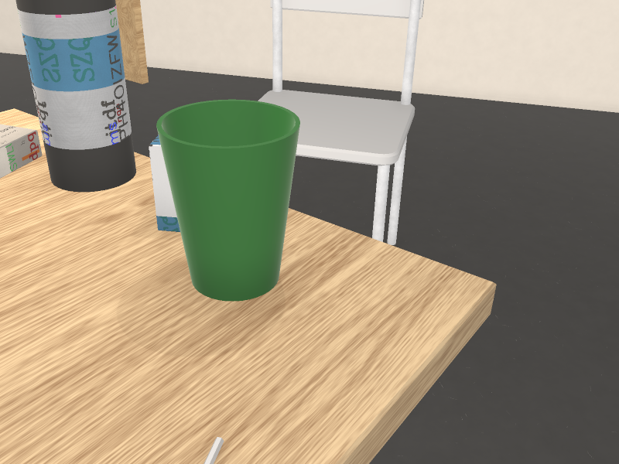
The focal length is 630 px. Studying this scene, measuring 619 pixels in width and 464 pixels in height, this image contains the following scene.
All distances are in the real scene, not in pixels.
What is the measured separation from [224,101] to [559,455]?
117.2 centimetres

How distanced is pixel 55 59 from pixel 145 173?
132 millimetres

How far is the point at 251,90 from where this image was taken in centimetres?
340.6

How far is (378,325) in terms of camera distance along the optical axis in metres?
0.401

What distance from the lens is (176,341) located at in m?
0.383

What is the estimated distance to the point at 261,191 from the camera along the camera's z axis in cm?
37.7

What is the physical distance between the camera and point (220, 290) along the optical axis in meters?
0.416

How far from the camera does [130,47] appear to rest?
3399 mm

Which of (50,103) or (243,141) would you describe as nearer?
(243,141)

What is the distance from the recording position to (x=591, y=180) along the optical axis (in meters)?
2.487

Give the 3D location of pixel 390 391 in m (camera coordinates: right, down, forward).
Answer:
(0.045, 0.088, 0.350)

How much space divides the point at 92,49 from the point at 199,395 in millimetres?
305

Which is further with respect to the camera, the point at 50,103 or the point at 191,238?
the point at 50,103

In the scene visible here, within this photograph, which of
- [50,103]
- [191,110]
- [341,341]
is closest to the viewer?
[341,341]

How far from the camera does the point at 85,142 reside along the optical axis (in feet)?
1.756

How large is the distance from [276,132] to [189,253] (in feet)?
0.322

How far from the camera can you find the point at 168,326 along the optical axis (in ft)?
1.298

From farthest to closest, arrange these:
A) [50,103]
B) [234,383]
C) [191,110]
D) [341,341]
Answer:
[50,103] → [191,110] → [341,341] → [234,383]

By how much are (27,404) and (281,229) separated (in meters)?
0.178

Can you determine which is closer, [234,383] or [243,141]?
[234,383]

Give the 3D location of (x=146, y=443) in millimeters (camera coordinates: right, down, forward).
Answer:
(-81, 105, 315)

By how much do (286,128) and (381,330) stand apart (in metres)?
0.143

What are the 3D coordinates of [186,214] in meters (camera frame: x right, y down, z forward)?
(-0.076, -0.011, 0.391)
